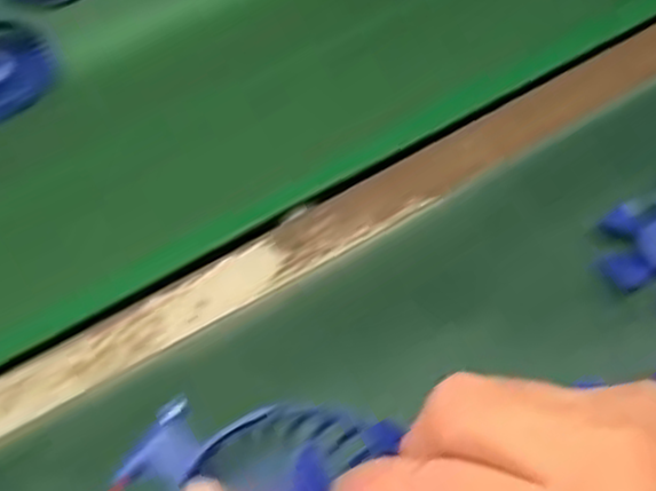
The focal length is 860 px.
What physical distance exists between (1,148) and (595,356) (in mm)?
399

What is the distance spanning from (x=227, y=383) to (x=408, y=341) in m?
0.10

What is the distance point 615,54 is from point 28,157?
403 mm

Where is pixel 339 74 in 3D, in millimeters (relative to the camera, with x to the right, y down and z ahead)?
(8, -124, 620)

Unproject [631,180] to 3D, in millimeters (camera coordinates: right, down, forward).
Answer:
(177, -38, 494)

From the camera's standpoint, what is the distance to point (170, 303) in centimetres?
48.8

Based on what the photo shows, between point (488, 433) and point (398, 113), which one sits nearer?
point (488, 433)

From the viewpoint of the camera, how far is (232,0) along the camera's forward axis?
632 mm

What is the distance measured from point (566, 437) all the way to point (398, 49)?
45.2cm

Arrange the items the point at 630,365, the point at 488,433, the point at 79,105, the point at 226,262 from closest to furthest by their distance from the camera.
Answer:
1. the point at 488,433
2. the point at 630,365
3. the point at 226,262
4. the point at 79,105

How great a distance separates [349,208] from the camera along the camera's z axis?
1.696 feet

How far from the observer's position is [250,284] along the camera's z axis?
488 millimetres

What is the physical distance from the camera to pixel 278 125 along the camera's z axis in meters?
0.61

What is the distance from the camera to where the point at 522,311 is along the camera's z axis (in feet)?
1.54

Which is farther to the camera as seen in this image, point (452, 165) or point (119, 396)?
point (452, 165)

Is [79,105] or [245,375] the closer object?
[245,375]

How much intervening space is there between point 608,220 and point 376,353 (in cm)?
15.2

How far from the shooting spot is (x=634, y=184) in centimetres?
49.2

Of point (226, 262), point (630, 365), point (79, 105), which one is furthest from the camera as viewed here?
point (79, 105)

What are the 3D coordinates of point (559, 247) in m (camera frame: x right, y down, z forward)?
(0.128, 0.001, 0.475)

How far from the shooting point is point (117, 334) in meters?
0.48

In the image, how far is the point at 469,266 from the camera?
47.4 cm

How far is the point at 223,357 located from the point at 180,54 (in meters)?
0.26
